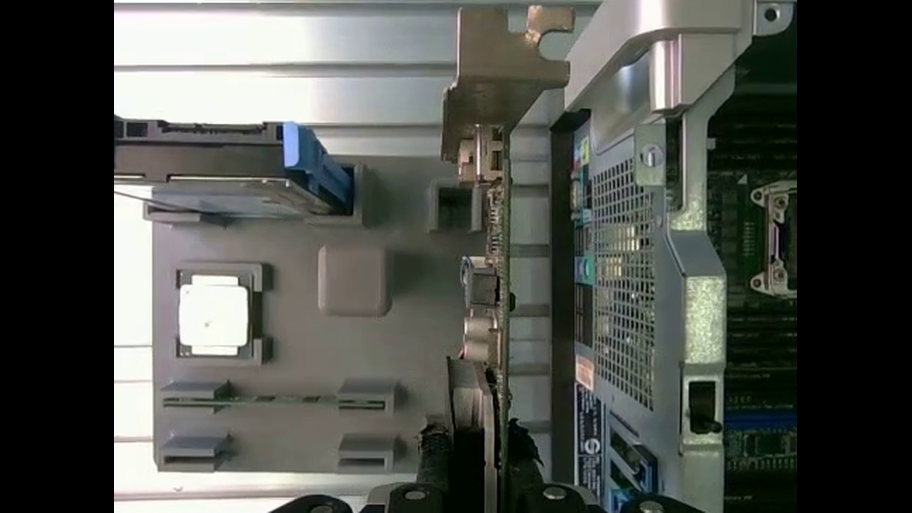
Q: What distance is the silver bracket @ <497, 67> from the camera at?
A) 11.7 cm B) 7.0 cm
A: A
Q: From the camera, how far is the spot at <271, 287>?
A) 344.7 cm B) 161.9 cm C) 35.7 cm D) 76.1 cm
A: C
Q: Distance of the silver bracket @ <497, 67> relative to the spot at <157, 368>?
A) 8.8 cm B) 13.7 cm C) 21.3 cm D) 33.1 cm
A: D
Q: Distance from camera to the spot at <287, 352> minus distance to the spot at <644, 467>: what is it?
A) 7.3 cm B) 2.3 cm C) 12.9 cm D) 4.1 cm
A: C
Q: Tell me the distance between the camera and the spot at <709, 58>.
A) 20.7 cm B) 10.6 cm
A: A
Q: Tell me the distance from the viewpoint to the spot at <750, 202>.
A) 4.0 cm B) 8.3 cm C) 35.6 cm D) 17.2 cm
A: C
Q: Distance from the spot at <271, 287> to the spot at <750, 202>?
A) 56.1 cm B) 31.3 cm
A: B
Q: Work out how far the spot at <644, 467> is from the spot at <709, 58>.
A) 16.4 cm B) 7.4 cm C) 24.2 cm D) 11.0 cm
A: A
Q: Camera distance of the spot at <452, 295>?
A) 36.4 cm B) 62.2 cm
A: A
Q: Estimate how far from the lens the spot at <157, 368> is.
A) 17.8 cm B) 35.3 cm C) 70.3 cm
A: B
